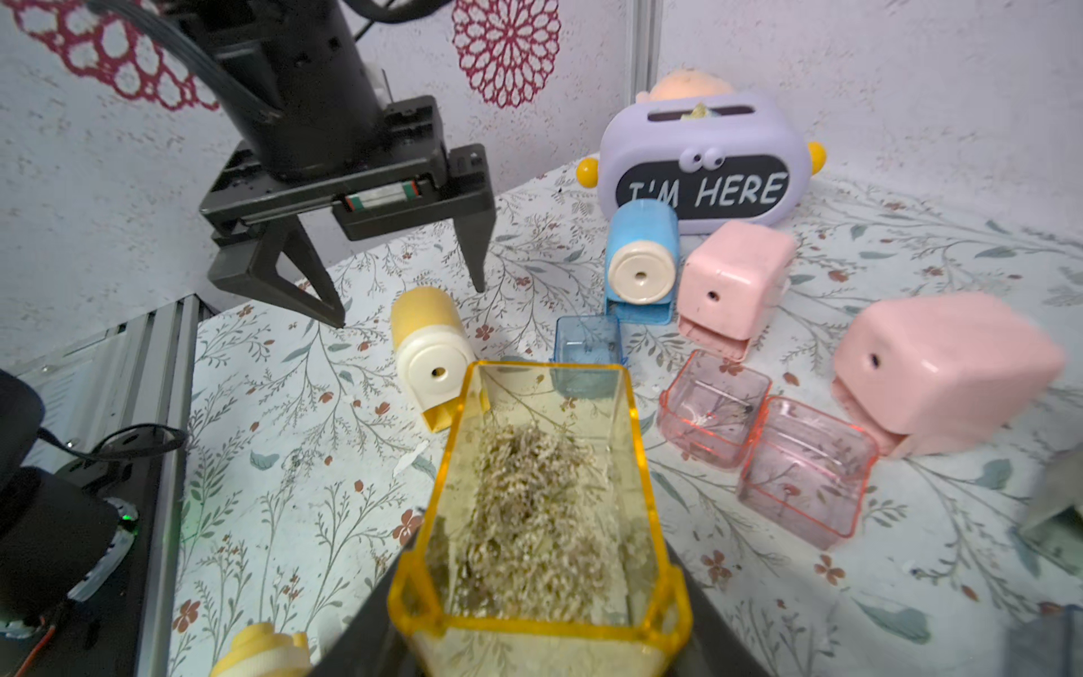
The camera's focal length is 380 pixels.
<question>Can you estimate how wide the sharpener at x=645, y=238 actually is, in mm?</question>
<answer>approximately 50 millimeters</answer>
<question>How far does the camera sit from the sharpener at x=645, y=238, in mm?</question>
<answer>approximately 272 millimeters</answer>
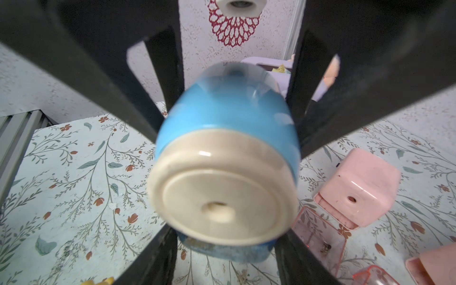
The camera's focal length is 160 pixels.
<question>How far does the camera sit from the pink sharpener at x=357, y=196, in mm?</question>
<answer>approximately 168 millimeters</answer>
